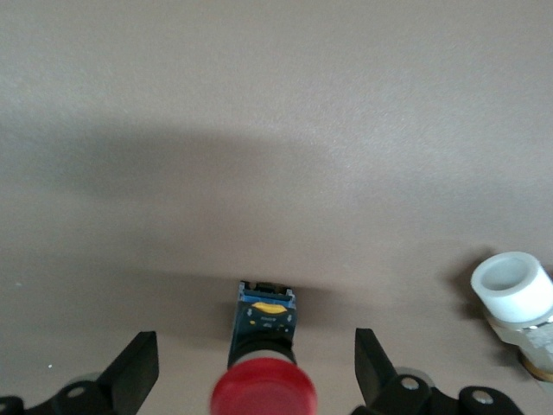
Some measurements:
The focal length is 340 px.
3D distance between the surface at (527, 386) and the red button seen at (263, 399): 20.2 cm
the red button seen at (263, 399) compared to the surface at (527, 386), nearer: The red button seen at (263, 399)
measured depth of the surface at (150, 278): 18.7 cm
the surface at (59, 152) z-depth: 17.1 cm
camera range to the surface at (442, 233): 19.3 cm
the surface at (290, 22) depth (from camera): 16.6 cm
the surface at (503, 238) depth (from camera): 19.6 cm
